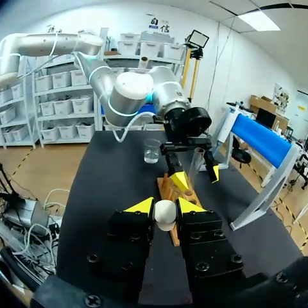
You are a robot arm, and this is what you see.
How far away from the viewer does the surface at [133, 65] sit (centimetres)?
182.2 centimetres.
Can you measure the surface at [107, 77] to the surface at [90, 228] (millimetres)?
Roughly 466 millimetres.
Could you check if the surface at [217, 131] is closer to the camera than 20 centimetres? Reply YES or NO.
NO
